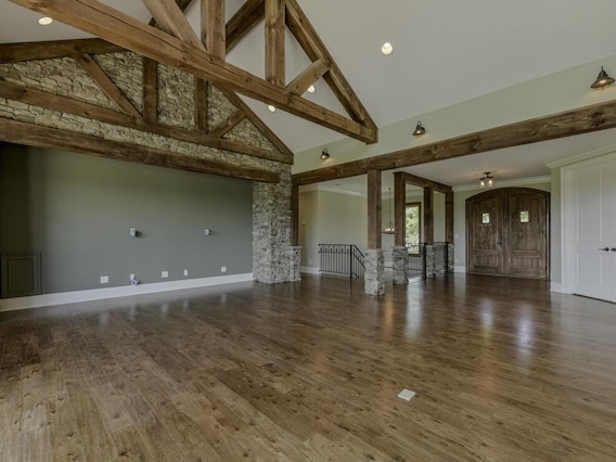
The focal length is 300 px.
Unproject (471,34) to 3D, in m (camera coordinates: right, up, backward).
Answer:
(2.29, 2.77, -4.31)

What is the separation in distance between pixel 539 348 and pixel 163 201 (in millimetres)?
7129

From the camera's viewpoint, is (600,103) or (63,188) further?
(63,188)

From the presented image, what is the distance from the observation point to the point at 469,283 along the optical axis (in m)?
8.06

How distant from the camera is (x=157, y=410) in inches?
89.0

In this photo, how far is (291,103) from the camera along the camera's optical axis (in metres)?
4.52

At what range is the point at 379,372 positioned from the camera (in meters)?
2.90

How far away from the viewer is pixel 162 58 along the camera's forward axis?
3289 millimetres

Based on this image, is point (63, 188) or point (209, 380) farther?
point (63, 188)

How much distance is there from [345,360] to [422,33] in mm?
4675

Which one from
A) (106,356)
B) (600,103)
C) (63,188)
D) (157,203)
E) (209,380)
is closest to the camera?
(209,380)

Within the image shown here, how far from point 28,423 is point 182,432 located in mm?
1111

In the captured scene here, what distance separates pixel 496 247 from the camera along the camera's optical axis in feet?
31.7

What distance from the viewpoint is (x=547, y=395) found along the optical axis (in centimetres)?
250

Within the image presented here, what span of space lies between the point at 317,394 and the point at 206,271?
18.9ft

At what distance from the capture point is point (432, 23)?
172 inches

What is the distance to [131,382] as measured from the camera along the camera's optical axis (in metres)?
2.69

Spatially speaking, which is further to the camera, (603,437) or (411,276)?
(411,276)

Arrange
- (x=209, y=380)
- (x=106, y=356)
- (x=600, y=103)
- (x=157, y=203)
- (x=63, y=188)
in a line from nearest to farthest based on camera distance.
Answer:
(x=209, y=380), (x=106, y=356), (x=600, y=103), (x=63, y=188), (x=157, y=203)

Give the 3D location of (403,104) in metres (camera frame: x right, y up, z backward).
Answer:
(1.80, 2.38, -5.75)

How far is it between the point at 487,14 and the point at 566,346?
13.9 ft

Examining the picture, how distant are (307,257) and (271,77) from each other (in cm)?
729

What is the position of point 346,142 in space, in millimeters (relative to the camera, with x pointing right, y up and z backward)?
(901, 2078, -7166)
